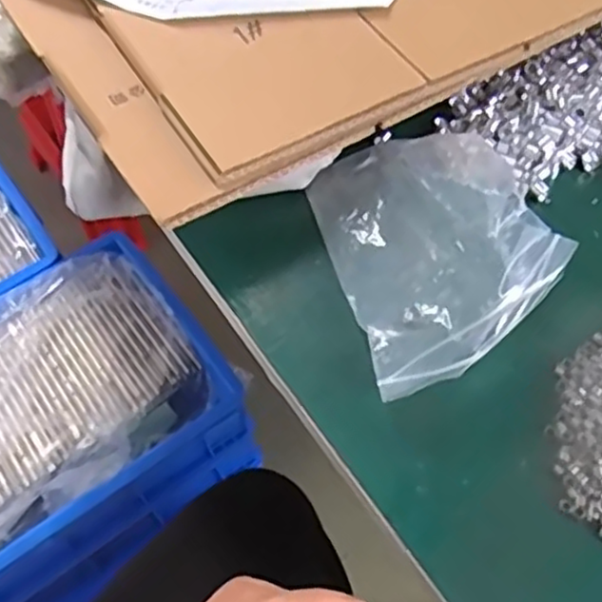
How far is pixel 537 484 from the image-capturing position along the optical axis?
39.7 cm

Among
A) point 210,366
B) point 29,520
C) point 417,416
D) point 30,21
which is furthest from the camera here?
point 210,366

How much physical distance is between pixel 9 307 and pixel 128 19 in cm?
45.6

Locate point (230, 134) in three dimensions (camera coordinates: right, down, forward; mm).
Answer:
(-46, -108, 467)

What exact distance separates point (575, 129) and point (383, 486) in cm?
30.3

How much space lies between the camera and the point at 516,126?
529 mm

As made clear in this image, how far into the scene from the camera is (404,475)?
15.94 inches

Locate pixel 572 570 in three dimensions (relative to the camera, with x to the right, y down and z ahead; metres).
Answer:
(0.142, 0.141, 0.374)

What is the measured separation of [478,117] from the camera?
1.783ft

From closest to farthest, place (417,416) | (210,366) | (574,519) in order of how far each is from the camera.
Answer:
1. (574,519)
2. (417,416)
3. (210,366)

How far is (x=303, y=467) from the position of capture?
39.55 inches

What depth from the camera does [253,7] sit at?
1.734ft

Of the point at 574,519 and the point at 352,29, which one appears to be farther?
the point at 352,29

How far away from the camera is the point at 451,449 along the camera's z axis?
0.41m

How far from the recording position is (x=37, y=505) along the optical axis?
0.77 metres

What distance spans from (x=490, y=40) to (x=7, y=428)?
2.113ft

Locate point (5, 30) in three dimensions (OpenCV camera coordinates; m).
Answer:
(-0.237, -0.217, 0.576)

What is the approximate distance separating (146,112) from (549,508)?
0.36 metres

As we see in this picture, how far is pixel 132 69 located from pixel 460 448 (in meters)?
0.34

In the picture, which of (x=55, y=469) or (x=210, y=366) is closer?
(x=55, y=469)

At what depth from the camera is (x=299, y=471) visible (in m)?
1.00

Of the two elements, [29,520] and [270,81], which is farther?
[29,520]

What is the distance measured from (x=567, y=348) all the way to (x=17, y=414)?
0.63 metres
